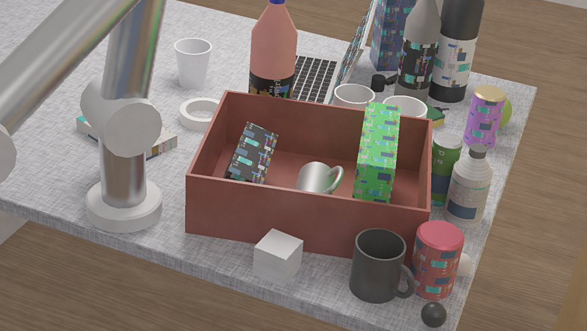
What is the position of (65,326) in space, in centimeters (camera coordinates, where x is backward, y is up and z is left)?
(-233.2, -44.9, 64.0)

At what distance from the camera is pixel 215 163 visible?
5.183 ft

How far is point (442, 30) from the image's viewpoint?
1.810 metres

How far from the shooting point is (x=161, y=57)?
1959 mm

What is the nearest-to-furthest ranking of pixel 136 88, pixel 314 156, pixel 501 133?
pixel 136 88
pixel 314 156
pixel 501 133

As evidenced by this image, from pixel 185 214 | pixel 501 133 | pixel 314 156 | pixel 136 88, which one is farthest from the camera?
pixel 501 133

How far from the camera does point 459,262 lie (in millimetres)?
1360

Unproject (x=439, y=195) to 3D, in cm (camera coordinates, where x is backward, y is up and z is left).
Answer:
(-152.8, -5.5, -26.8)

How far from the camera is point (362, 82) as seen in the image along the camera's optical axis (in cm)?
193.5

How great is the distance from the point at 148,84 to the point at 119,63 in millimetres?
61

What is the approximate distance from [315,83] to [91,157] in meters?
0.552

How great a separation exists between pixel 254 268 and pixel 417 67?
27.09 inches

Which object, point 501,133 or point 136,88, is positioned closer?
point 136,88

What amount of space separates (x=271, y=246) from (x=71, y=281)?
1.342 meters

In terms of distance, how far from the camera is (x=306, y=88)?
6.110ft

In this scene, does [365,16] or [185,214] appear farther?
[365,16]

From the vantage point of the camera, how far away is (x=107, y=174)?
4.512ft

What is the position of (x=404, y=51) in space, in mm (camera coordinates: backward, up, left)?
(-1808, 247, -242)

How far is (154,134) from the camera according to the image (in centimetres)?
133.9

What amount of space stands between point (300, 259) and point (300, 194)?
10.7cm

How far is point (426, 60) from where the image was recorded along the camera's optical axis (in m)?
1.801

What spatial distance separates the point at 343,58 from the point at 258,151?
582 mm
